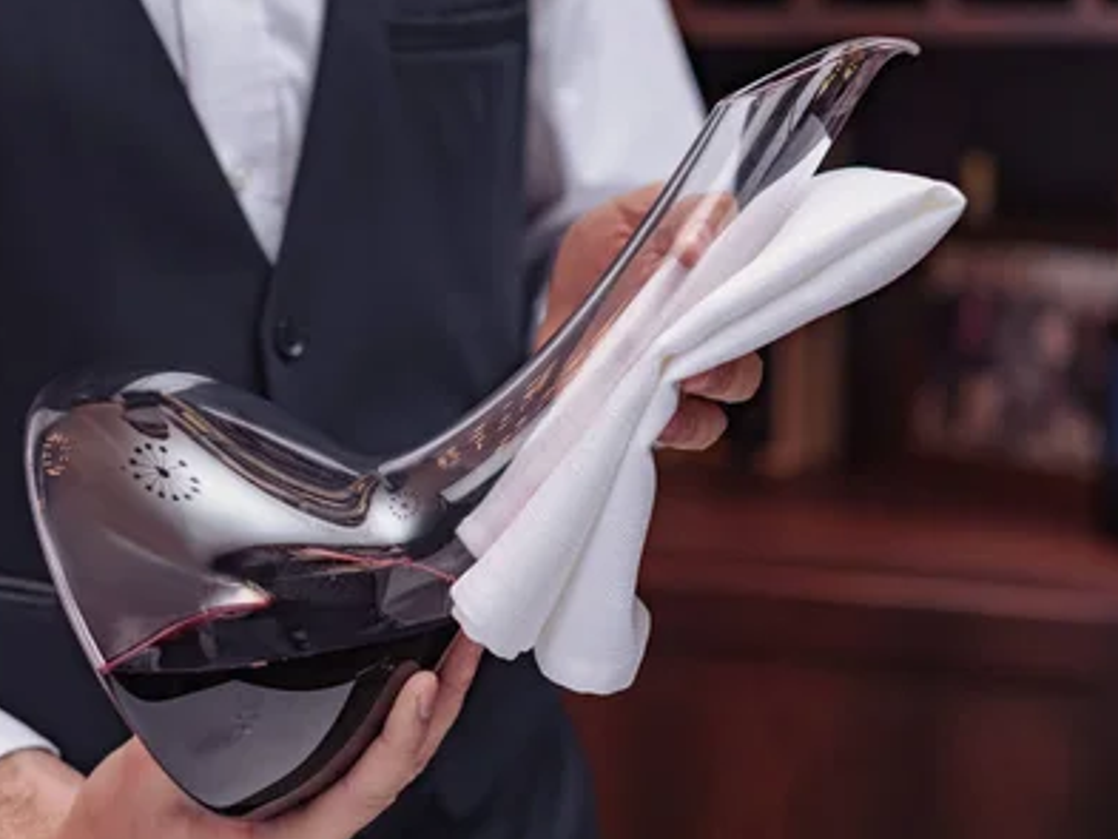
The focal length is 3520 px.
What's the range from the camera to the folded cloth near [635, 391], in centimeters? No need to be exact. 131
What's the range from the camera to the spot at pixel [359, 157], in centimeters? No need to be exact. 164
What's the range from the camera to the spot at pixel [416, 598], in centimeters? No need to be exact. 138
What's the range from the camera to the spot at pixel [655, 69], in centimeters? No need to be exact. 187
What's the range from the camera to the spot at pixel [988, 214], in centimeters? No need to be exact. 307
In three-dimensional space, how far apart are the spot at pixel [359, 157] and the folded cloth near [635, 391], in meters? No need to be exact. 0.37
